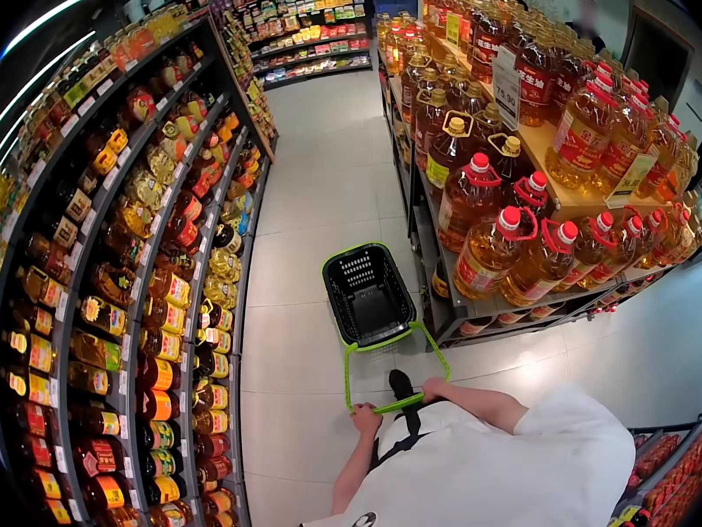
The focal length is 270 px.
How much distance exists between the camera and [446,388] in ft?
2.100

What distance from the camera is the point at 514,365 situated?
144.5 cm

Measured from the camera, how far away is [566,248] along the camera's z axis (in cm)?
49.3

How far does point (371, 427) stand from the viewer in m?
0.639

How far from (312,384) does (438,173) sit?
4.853ft

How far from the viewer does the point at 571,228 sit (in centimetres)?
45.3

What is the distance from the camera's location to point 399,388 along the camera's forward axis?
55.16 inches

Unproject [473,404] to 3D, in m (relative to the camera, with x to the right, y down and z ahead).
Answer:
(0.261, 0.308, 0.481)

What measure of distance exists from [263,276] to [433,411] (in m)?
1.658

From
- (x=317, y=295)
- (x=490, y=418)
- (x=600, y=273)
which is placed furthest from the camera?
(x=317, y=295)

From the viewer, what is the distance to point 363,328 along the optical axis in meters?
1.657

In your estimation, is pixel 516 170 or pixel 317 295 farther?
pixel 317 295

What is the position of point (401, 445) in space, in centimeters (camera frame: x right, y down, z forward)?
(10.0, 37.5, 45.2)

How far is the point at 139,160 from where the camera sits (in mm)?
1026

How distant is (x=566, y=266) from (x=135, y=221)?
167.9 centimetres

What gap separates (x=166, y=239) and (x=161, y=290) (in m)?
0.275

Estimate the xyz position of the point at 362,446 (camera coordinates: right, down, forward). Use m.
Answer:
(0.025, 0.457, 0.560)

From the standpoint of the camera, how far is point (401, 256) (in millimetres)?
1785

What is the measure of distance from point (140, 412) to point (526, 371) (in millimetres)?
2209

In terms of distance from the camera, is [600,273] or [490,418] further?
[600,273]

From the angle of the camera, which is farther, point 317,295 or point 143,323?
point 317,295

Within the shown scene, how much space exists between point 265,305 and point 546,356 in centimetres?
202.3

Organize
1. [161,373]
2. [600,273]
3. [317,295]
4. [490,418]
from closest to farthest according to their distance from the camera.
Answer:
[490,418] < [600,273] < [161,373] < [317,295]
